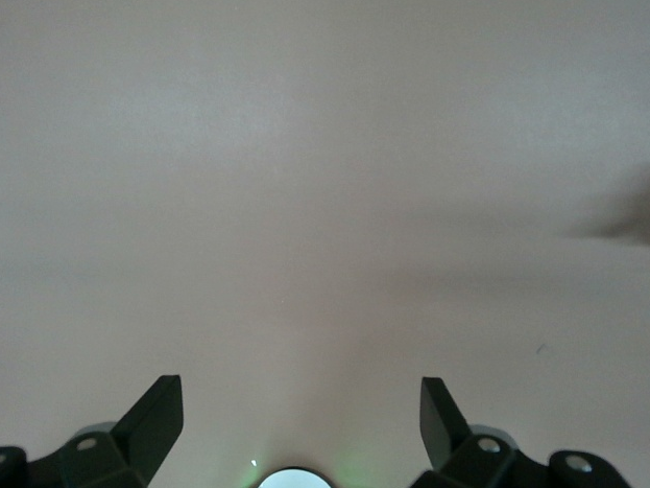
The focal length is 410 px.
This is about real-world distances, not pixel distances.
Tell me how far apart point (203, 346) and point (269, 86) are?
1.367 ft

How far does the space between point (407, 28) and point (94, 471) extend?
589mm

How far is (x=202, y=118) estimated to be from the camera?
58.3cm

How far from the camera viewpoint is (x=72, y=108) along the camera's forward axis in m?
0.59

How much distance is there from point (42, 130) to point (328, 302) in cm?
49.9

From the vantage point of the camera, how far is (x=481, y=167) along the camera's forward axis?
0.58m

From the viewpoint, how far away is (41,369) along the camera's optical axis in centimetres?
68.4

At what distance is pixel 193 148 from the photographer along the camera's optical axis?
1.945 ft

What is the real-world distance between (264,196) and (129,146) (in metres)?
0.21

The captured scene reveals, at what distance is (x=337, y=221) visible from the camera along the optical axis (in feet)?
1.98

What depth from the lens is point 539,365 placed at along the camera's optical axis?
63.5 cm

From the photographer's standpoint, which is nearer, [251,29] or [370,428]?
[251,29]

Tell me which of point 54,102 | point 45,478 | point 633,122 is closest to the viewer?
point 45,478

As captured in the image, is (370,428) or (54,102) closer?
(54,102)

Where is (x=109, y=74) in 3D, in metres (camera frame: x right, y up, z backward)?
(-0.309, 0.242, -0.577)

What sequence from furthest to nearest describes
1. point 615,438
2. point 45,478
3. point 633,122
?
point 615,438 > point 633,122 > point 45,478

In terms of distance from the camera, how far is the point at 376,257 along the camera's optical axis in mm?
612

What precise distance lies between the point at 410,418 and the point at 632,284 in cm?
40.0

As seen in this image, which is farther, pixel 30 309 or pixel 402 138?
pixel 30 309

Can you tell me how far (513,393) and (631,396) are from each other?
0.18m

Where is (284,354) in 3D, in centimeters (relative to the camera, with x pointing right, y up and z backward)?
(-6.6, -18.0, -65.4)

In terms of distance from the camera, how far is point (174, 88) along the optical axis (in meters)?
0.58

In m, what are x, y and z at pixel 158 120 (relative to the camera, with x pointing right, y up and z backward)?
(-0.242, 0.179, -0.587)
